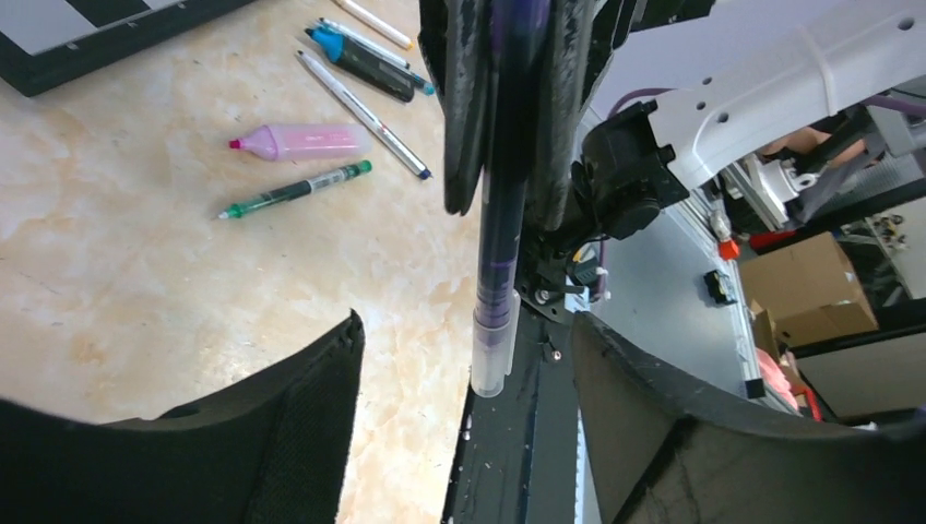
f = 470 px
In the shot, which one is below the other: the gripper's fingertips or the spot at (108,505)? In the shot, the spot at (108,505) is below the gripper's fingertips.
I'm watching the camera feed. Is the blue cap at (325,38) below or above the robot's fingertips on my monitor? The blue cap at (325,38) appears above the robot's fingertips in the image.
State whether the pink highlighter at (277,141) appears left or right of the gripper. The answer is left.
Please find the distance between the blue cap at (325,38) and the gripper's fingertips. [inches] 11.9 in away.
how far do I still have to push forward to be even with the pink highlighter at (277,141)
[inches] Approx. 6.4 in.
